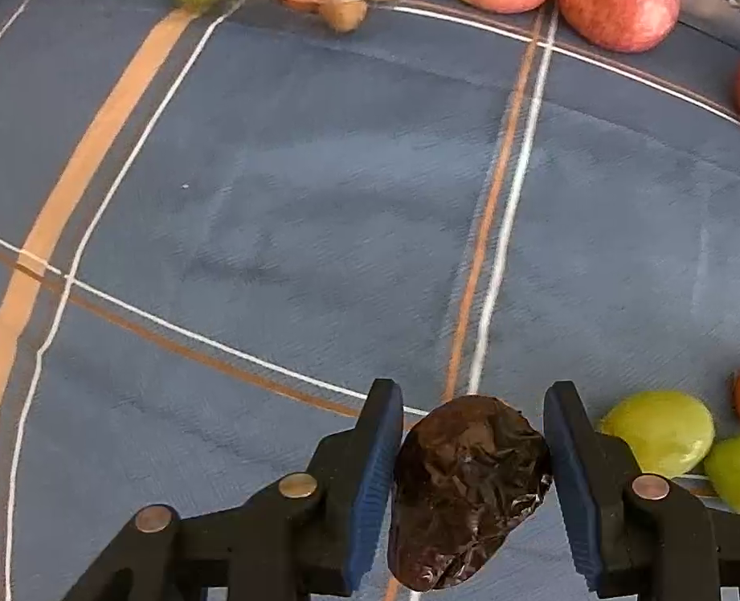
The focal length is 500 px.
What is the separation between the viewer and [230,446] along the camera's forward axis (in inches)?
7.61

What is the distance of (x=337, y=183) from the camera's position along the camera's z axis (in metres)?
0.226

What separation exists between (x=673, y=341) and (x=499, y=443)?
0.490ft

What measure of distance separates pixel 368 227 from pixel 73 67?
239 millimetres

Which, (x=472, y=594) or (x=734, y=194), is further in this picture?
(x=734, y=194)

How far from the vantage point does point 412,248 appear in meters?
0.215

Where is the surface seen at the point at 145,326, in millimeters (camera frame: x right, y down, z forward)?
(-103, 13, 209)

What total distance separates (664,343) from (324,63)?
0.226 metres

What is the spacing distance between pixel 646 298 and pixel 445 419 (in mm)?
151

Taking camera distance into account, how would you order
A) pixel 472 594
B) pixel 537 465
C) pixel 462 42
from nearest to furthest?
pixel 537 465 → pixel 472 594 → pixel 462 42

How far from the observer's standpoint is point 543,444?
0.333 feet

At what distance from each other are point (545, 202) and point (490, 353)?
78 mm

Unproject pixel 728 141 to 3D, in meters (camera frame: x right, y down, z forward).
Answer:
(0.210, -0.094, 0.225)

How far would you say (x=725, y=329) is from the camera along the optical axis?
19.5cm

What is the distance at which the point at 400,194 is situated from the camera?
0.223m

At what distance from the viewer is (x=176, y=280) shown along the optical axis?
0.214 m

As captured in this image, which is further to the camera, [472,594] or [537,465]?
[472,594]

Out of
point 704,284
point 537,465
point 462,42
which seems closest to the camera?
point 537,465

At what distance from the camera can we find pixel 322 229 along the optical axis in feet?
0.719

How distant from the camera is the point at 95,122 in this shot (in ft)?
0.802

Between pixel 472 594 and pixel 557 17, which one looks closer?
pixel 472 594

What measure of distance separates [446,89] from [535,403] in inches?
6.40

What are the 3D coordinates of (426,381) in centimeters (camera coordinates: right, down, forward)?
(2.2, 3.3, 19.9)
